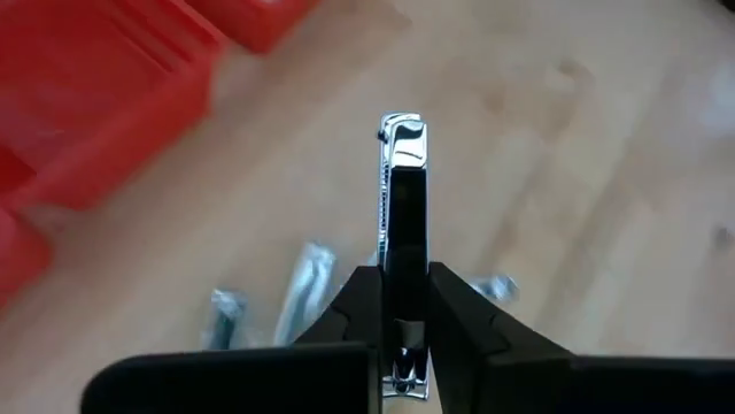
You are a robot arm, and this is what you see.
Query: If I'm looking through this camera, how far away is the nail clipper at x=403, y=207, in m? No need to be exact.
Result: It's roughly 0.09 m from the lens.
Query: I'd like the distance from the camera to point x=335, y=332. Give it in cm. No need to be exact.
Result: Around 6 cm.
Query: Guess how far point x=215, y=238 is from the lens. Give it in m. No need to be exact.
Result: 0.21 m.
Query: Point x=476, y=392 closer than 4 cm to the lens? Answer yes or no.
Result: No
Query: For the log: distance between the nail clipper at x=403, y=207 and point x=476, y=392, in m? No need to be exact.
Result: Around 0.05 m, point to point.
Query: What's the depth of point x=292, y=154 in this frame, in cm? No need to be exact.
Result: The camera is 23 cm from point x=292, y=154.
